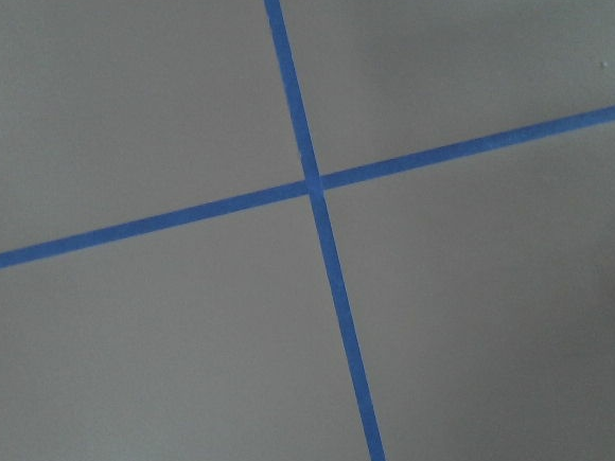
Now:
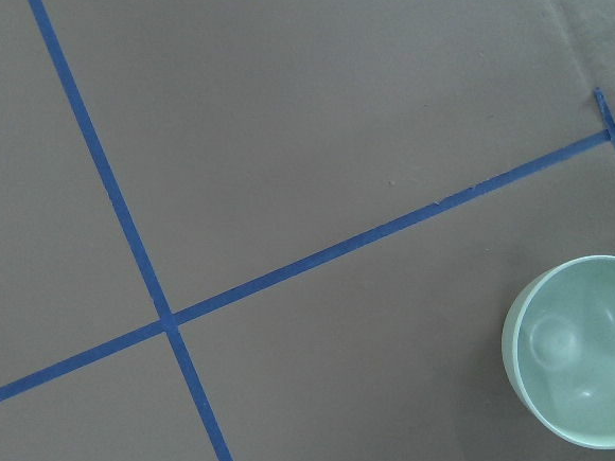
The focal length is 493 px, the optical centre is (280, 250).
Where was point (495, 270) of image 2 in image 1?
out of view
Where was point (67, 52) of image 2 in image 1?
out of view
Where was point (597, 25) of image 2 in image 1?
out of view
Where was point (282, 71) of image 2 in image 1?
out of view
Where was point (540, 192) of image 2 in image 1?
out of view
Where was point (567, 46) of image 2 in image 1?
out of view
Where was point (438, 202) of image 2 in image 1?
out of view
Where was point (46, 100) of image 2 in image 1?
out of view
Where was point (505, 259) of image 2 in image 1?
out of view
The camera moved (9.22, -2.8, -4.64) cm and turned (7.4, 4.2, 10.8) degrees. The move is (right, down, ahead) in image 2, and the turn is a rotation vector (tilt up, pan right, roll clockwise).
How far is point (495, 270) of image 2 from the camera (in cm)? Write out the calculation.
In image 1: out of view, so can't triangulate
Estimated depth ≈ 40.2 cm
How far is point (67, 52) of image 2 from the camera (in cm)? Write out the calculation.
In image 1: out of view, so can't triangulate
Estimated depth ≈ 39.1 cm
